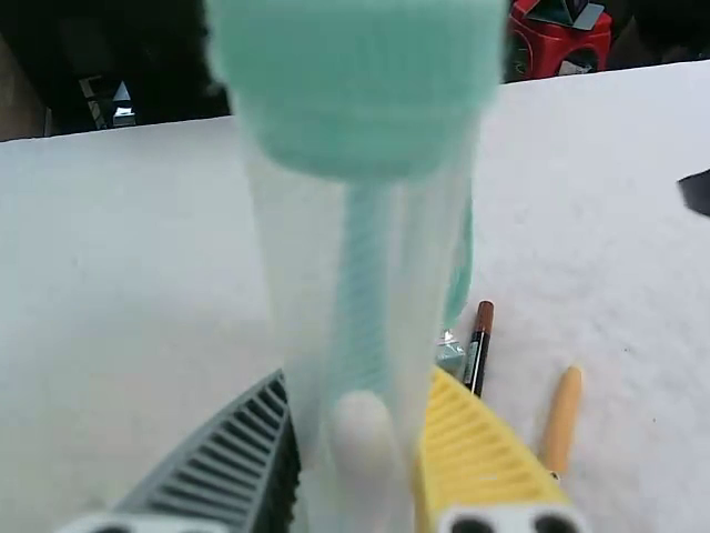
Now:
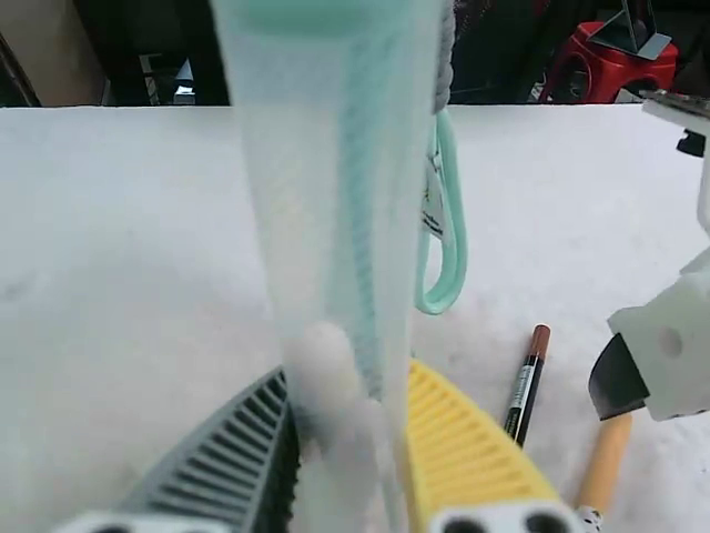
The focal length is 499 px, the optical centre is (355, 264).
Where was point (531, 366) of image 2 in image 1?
[478, 343]
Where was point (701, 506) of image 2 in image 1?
[655, 457]
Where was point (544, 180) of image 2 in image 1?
[483, 161]
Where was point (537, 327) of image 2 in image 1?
[481, 303]
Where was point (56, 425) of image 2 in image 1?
[15, 466]
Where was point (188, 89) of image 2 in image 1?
[127, 110]
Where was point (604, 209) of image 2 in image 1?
[542, 182]
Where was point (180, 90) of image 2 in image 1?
[119, 112]
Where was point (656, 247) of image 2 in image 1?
[594, 212]
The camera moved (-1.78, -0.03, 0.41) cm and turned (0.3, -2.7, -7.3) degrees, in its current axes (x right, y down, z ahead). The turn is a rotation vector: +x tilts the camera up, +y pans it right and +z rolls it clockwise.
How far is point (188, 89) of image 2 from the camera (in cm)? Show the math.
Match in image 1: (127, 110)
Lens distortion: small
With the camera's turn undone = (127, 110) rotated by (-0.3, 2.7, 7.3) degrees = (176, 90)
Shift in x = 176 - 188 = -12 px
Pixels from centre = 176 - 355 = -179 px
Depth = (focal length * move right - pixels from centre * move ahead) / shift = (499 * (-1.78) - (-179) * 0.41) / (-12) = (-888.22 - (-73.39)) / (-12) = -814.83 / (-12) = 67.9 cm
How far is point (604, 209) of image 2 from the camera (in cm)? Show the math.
Match in image 1: (542, 182)
Lens distortion: small
With the camera's turn undone = (542, 182) rotated by (-0.3, 2.7, 7.3) degrees = (578, 209)
Shift in x = 578 - 604 = -26 px
Pixels from centre = 578 - 355 = 223 px
Depth = (focal length * move right - pixels from centre * move ahead) / shift = (499 * (-1.78) - 223 * 0.41) / (-26) = (-888.22 - 91.43) / (-26) = -979.65 / (-26) = 37.7 cm
